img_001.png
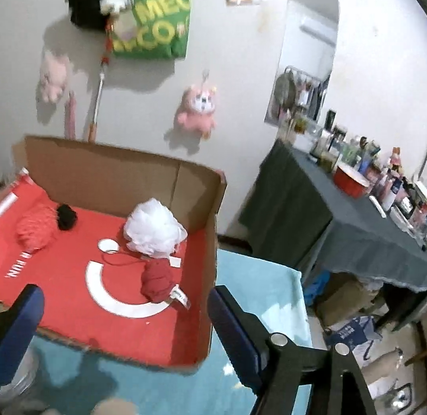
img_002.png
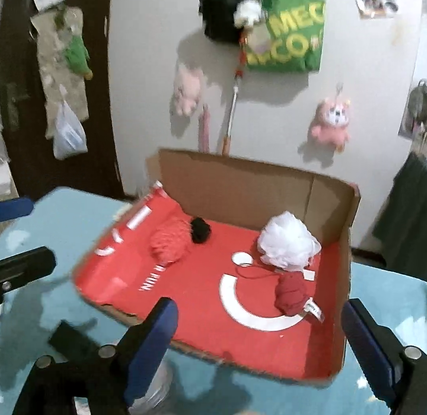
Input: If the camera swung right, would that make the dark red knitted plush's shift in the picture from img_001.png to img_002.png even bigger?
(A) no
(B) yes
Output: A
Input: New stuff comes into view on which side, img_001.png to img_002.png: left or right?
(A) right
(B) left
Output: B
